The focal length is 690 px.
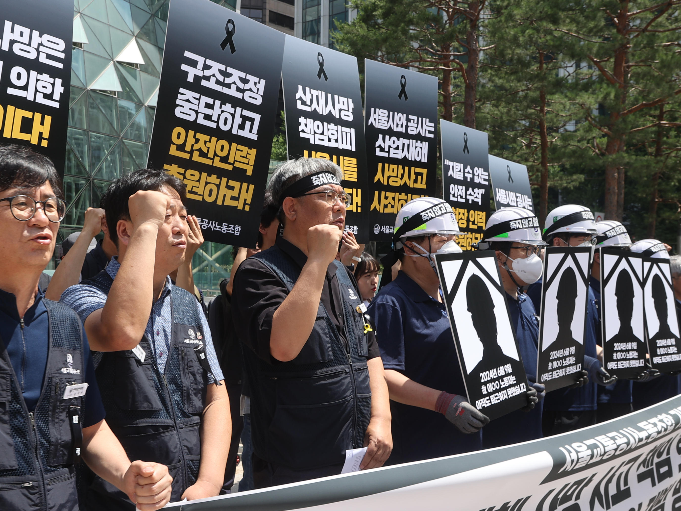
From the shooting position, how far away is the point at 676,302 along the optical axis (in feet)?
18.4

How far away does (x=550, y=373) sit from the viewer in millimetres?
3756

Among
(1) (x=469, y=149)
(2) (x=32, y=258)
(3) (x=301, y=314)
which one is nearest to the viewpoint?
(2) (x=32, y=258)

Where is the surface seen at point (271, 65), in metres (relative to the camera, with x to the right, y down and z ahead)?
(-0.43, -1.17, 4.33)

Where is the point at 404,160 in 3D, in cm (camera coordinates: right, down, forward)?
(55, -81, 599)

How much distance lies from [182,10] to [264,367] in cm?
217

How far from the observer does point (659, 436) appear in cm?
373

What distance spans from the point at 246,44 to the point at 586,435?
9.29 ft

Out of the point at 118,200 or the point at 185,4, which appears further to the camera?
the point at 185,4

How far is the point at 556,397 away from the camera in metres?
4.46

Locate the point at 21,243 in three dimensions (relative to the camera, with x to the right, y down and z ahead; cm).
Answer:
(-77, -3, 163)

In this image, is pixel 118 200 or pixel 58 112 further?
pixel 58 112

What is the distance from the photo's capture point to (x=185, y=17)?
379 centimetres

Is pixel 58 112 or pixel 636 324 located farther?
pixel 636 324

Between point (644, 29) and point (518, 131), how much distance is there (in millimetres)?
3840

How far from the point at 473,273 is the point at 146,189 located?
1693 millimetres

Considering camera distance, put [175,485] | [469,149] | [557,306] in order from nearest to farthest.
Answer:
1. [175,485]
2. [557,306]
3. [469,149]

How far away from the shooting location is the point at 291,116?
189 inches

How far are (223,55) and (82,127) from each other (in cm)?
1502

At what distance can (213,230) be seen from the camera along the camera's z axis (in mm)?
3885

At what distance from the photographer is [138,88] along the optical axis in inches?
765

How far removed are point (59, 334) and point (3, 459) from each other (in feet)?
1.13

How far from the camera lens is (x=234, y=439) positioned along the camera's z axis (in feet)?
12.6
